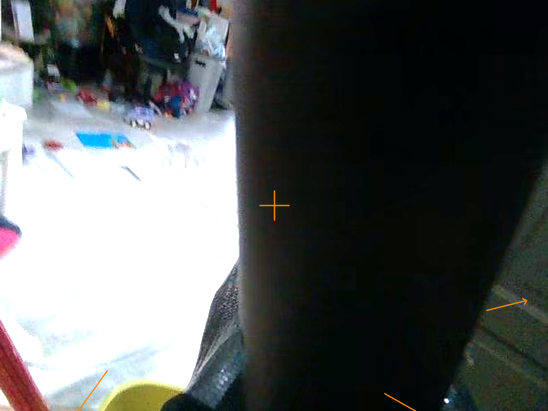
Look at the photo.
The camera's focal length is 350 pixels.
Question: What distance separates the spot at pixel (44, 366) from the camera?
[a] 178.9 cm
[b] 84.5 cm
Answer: b

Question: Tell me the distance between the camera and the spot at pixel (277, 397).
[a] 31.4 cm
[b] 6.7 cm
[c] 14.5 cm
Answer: b

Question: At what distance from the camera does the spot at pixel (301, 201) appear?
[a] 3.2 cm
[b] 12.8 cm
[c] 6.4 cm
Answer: c

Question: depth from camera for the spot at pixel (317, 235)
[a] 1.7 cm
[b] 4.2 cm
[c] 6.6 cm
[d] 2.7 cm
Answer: c

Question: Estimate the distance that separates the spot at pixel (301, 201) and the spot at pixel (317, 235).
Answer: 0.7 cm

